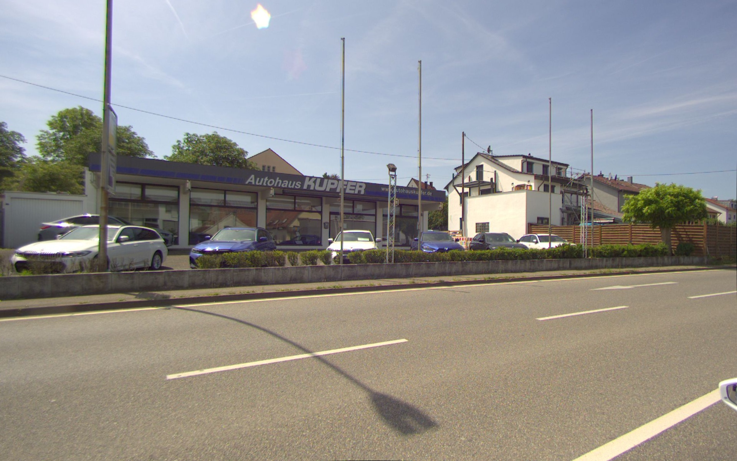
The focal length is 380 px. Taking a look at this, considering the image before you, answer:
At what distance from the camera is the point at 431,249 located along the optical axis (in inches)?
517

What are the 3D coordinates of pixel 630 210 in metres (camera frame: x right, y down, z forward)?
(14.87, -1.24, 21.70)

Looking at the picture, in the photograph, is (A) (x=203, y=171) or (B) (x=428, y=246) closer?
(B) (x=428, y=246)

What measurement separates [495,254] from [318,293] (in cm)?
820

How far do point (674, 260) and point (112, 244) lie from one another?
83.2 feet

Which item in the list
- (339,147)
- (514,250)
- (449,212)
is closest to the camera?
(339,147)

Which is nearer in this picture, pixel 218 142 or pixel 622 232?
pixel 622 232

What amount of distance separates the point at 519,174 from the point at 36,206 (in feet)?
116

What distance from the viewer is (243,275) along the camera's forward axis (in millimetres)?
9623

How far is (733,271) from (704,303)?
417 inches

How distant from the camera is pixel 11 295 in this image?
738cm

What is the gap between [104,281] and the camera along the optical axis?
26.6ft

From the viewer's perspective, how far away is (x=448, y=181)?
45.0 meters

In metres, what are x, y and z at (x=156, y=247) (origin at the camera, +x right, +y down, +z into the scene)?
(-7.30, 0.48, 12.82)

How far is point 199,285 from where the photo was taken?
910 cm

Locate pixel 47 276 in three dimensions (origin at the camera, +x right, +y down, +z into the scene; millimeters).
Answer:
(-6581, 851, 7671)

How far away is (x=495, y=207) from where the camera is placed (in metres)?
33.4

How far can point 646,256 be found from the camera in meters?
19.1

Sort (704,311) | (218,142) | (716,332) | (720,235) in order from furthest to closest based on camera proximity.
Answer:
(218,142) > (720,235) > (704,311) > (716,332)

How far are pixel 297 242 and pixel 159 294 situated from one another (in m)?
15.2

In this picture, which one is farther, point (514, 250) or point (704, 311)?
point (514, 250)

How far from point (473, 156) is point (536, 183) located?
8.18 meters

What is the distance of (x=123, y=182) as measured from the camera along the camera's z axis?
1851 centimetres
